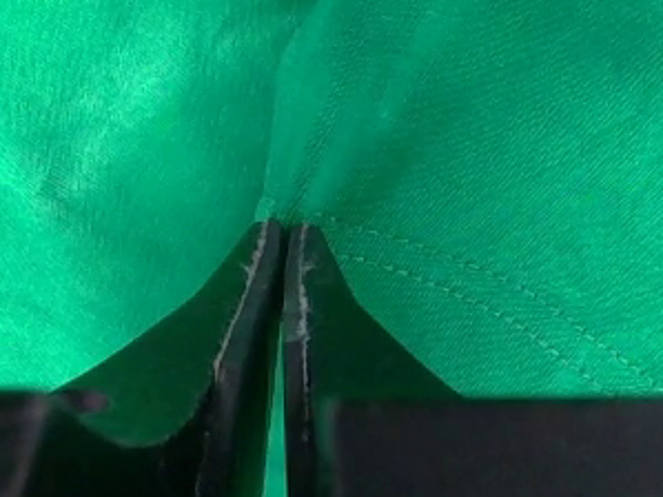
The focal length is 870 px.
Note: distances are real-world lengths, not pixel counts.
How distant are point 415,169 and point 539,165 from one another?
21 millimetres

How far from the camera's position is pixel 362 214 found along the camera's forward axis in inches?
6.15

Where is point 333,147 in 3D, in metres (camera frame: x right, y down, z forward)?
(0.000, -0.018, 0.151)

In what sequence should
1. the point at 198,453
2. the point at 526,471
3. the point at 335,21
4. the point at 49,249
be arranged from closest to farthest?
the point at 526,471 < the point at 198,453 < the point at 335,21 < the point at 49,249

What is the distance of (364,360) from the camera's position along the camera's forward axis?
0.301ft

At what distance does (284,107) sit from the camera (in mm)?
151

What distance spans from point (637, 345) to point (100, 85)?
0.107m

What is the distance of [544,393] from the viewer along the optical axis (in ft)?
0.529

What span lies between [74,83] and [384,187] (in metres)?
0.060

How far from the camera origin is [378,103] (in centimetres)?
14.8

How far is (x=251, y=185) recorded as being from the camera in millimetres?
160

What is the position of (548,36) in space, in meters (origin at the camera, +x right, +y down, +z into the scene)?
(0.036, -0.035, 0.140)

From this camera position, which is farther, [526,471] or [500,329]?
[500,329]

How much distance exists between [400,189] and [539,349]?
38 millimetres

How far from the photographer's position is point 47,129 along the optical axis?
0.162 meters

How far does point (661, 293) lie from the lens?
15.1cm

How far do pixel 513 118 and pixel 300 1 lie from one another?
42 millimetres

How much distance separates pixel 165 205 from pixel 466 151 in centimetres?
5.7

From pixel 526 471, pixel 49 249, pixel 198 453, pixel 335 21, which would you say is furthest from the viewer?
pixel 49 249

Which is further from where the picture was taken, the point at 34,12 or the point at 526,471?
the point at 34,12

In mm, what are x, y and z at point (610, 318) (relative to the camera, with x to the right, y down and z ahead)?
(49, 12, 154)

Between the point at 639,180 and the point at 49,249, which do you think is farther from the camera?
the point at 49,249

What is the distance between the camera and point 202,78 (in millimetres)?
154
